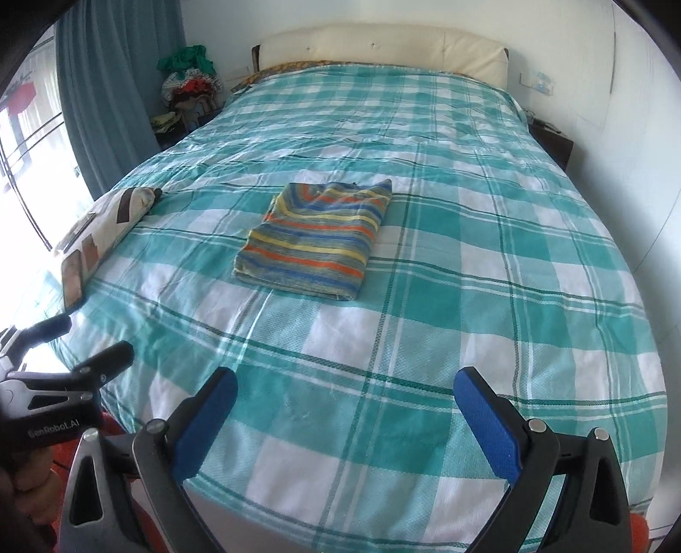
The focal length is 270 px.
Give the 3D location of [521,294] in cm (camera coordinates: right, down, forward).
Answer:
(25.5, 2.2, 31.4)

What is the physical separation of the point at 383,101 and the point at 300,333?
3.996ft

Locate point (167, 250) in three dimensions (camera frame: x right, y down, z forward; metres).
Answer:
(-0.336, -0.055, 0.439)

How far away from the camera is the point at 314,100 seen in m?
1.159

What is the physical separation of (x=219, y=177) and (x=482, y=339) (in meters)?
0.694

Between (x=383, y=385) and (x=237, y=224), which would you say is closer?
(x=383, y=385)

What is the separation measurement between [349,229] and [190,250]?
0.946ft

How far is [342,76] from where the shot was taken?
3.916 ft

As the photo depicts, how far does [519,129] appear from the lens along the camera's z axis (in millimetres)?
863

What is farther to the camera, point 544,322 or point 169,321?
point 169,321

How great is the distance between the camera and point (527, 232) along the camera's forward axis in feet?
1.299

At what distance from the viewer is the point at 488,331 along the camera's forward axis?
282 millimetres

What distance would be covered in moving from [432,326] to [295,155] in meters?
0.575

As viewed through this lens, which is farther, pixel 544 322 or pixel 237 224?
pixel 237 224

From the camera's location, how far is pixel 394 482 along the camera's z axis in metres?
0.186

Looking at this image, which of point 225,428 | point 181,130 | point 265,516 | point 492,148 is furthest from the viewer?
point 181,130

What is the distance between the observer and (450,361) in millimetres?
263

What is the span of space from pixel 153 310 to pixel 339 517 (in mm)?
381

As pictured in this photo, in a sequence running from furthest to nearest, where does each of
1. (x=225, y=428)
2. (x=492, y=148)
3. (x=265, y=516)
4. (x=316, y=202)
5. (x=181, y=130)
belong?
(x=181, y=130) > (x=492, y=148) > (x=316, y=202) > (x=225, y=428) > (x=265, y=516)

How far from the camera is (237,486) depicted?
18.6 cm

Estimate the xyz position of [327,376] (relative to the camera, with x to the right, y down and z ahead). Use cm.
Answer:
(-1.3, 10.4, 26.4)

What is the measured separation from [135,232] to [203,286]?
0.366 meters

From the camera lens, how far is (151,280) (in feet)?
1.281
